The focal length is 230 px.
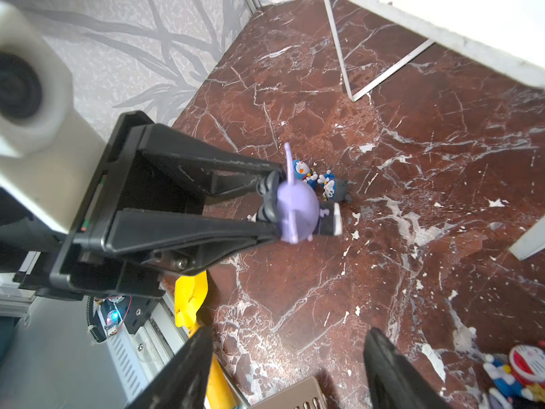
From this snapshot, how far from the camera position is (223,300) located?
1.106ft

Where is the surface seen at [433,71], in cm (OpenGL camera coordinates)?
(23.5, 18.1, -32.3)

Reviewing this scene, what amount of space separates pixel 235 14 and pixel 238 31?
0.042 metres

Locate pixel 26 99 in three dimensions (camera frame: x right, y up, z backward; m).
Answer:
(-0.086, 0.035, -0.086)

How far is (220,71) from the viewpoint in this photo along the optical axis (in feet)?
2.169

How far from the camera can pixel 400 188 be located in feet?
0.910

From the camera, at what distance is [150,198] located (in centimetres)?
14.0

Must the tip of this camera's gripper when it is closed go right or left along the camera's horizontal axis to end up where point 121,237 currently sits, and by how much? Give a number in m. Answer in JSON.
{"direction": "left", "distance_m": 0.074}

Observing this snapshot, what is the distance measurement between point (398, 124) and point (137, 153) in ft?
1.057

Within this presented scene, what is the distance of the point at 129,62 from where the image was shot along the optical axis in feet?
1.995

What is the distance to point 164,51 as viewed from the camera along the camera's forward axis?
650 mm

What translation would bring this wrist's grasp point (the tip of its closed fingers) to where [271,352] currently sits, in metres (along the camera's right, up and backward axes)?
(-0.004, -0.114, -0.179)

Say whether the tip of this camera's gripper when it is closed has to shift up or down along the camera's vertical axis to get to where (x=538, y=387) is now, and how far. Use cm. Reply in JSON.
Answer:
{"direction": "down", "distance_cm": 6.7}

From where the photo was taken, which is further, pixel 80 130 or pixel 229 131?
pixel 229 131

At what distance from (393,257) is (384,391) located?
0.659ft

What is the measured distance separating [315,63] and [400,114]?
0.230 meters

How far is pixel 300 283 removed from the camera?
291mm

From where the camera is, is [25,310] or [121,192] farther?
[25,310]

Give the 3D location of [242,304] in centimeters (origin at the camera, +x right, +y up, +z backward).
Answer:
(-4.1, -12.9, -31.9)

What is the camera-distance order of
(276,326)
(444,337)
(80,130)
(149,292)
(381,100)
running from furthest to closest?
(381,100), (276,326), (444,337), (149,292), (80,130)

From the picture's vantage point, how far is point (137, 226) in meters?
0.113

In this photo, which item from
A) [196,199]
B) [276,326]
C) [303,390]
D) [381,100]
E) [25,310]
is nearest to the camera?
[196,199]

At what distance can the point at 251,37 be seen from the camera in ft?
2.153

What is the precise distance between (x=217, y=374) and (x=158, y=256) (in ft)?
0.723

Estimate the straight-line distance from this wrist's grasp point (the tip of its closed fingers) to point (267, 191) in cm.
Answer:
6.8

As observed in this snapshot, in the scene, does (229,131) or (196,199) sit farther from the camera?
(229,131)

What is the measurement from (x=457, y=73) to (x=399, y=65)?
3.30 inches
